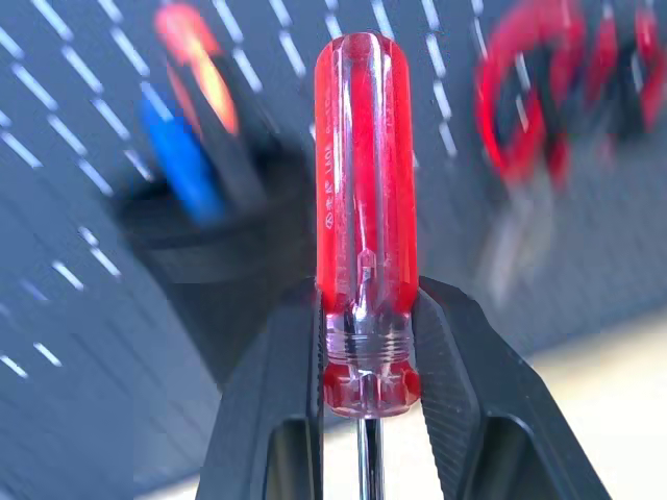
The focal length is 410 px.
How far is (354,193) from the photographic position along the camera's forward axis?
93 millimetres

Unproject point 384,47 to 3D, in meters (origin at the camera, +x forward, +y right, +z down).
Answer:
(0.098, 0.012, -0.049)

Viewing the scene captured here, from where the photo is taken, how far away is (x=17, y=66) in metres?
0.181

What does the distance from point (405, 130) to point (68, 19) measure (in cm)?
16.8

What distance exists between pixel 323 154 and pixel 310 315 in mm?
41

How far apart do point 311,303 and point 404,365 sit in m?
0.026

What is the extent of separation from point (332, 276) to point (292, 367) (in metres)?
0.032

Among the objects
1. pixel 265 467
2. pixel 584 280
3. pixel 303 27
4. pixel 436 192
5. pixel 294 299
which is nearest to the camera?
pixel 265 467

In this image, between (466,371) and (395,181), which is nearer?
(466,371)

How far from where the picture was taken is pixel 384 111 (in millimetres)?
95

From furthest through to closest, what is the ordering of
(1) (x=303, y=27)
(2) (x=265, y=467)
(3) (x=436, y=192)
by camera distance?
(3) (x=436, y=192) > (1) (x=303, y=27) > (2) (x=265, y=467)

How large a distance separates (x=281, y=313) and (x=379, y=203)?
0.032 meters

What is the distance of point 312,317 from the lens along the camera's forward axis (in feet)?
0.261

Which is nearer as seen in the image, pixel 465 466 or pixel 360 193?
pixel 465 466

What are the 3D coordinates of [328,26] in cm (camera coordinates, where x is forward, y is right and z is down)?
(19.6, -0.2, -10.8)

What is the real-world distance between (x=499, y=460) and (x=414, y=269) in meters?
0.045

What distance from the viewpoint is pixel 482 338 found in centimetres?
7.1

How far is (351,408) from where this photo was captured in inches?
3.63

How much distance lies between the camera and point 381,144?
9.4cm

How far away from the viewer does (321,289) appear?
95 millimetres

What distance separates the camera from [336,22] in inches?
7.72

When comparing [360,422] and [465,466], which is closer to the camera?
[465,466]

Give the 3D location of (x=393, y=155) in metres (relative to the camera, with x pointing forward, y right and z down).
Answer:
(0.095, 0.014, -0.022)
